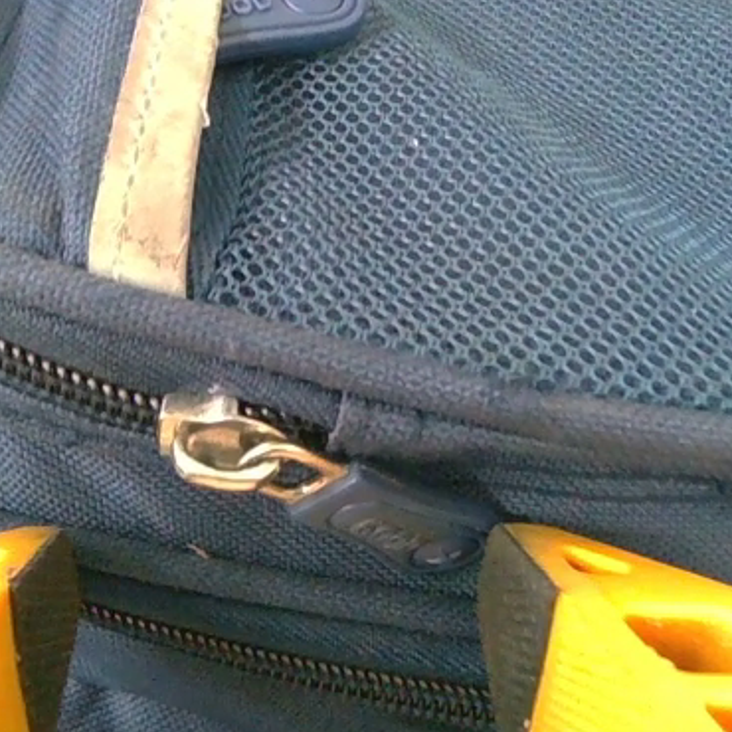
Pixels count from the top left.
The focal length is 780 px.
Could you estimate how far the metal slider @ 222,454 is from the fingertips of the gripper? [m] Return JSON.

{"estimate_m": 0.022}

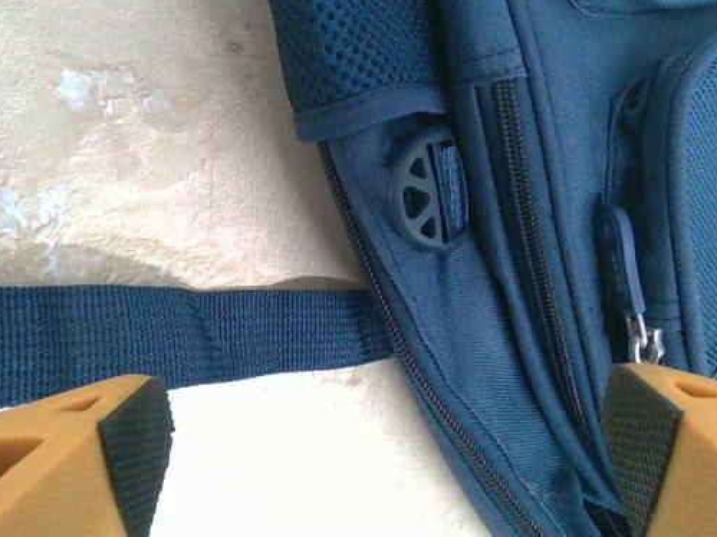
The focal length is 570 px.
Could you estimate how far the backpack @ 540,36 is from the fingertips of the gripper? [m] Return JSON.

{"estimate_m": 0.100}

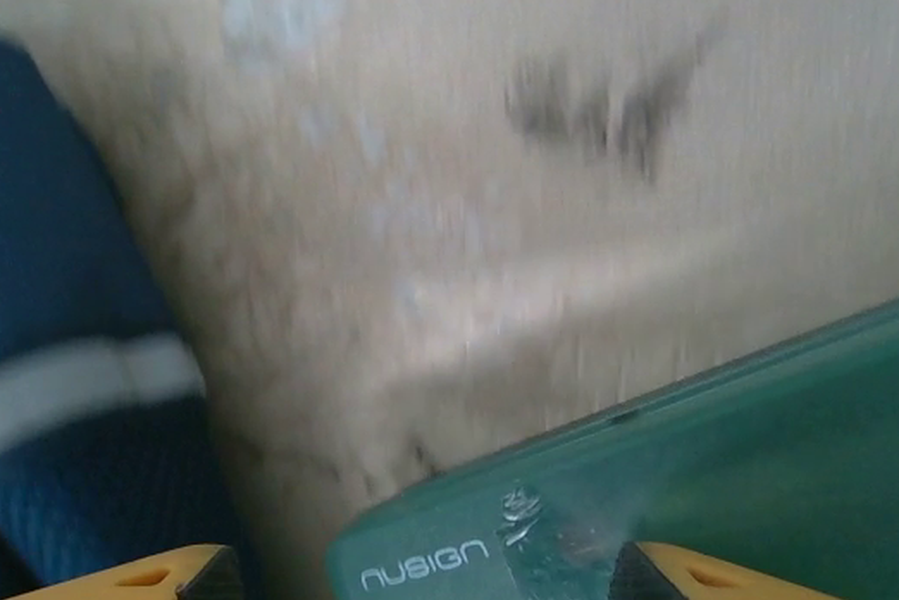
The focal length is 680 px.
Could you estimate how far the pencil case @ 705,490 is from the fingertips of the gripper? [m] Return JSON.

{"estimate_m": 0.039}

